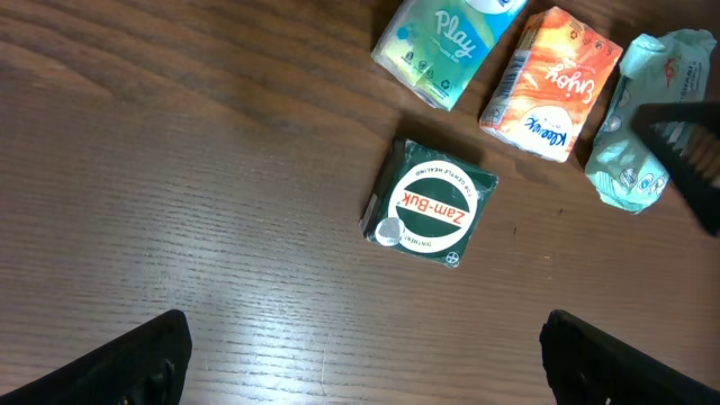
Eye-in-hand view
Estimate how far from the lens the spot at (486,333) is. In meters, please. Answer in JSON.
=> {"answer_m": 0.274}
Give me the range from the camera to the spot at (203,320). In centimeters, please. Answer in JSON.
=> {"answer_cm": 22.1}
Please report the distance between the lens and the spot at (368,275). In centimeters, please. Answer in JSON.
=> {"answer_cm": 24.0}
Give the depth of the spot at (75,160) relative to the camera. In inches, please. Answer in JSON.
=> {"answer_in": 7.3}
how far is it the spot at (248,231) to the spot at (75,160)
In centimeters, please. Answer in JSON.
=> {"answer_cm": 9.3}
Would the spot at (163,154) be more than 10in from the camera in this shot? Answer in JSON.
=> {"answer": false}
